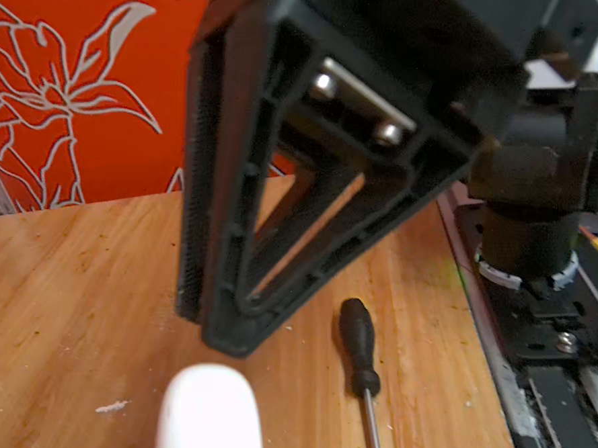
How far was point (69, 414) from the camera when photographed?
1.148 feet

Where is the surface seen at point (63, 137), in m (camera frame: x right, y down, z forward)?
(-0.403, -0.140, 0.720)

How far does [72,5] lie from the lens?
62.1cm

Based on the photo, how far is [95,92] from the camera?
68.2cm

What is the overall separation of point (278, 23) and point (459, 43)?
3.8 cm

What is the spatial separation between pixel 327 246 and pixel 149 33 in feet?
2.032

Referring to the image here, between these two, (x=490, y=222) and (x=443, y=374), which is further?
(x=490, y=222)

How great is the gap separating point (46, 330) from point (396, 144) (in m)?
0.459

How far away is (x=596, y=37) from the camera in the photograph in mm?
115

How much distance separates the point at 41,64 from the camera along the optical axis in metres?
0.659

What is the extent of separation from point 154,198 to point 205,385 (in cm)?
61.8

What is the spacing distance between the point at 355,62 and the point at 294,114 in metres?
0.019

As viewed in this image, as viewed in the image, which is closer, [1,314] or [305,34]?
[305,34]

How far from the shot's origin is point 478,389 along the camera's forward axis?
0.339m

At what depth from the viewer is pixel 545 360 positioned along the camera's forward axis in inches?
13.90

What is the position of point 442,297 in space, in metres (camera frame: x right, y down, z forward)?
(0.117, 0.061, 0.418)

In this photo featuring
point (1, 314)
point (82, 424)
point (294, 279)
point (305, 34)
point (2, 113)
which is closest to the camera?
point (305, 34)

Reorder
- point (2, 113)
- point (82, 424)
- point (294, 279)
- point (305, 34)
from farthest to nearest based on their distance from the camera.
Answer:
point (2, 113) → point (82, 424) → point (294, 279) → point (305, 34)

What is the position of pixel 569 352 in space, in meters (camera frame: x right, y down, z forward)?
(0.179, 0.085, 0.352)

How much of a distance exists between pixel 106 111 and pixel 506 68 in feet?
2.269

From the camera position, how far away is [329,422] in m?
0.326

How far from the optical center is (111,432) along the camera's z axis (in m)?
0.333
